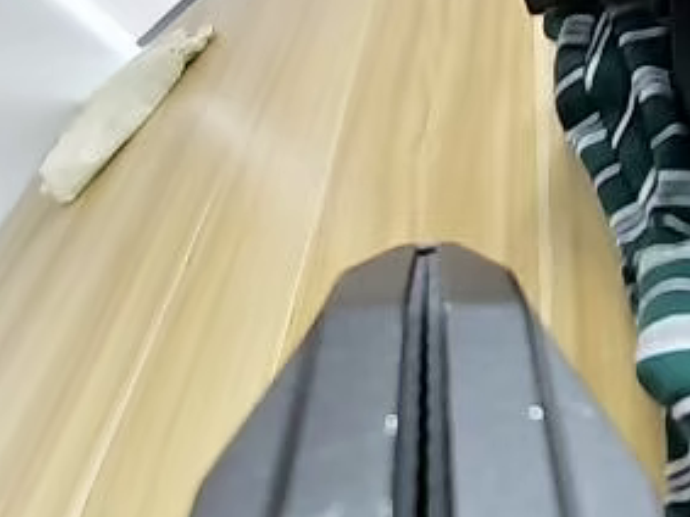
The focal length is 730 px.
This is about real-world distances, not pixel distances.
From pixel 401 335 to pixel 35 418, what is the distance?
1.436 feet

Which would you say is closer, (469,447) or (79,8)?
(469,447)

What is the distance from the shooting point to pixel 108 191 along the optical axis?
2.199 feet

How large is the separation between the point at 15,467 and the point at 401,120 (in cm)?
28.5

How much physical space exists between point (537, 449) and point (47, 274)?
63.0 centimetres

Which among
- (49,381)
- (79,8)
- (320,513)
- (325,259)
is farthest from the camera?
(79,8)

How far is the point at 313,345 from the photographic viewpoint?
74 millimetres

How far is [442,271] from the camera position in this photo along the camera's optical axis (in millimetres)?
80

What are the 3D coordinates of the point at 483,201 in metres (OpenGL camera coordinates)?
(0.054, 0.022, -0.280)

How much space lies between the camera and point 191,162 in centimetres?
56.2

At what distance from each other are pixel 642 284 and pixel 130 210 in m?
0.47

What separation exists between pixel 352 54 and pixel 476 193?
20.8cm

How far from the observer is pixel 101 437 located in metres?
0.39

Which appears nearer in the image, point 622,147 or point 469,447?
point 469,447

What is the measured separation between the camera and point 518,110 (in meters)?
0.29

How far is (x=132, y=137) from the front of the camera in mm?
724

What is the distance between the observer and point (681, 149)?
0.639 ft

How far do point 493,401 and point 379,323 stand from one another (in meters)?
0.01

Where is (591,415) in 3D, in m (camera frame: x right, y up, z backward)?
(0.021, -0.014, -0.064)

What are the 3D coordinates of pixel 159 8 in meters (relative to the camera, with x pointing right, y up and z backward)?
(-0.242, 0.329, -0.964)

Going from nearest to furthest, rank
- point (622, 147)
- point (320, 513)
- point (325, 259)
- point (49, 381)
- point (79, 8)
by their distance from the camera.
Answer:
point (320, 513) < point (622, 147) < point (325, 259) < point (49, 381) < point (79, 8)

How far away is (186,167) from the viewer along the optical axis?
567 mm

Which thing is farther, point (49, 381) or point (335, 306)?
point (49, 381)
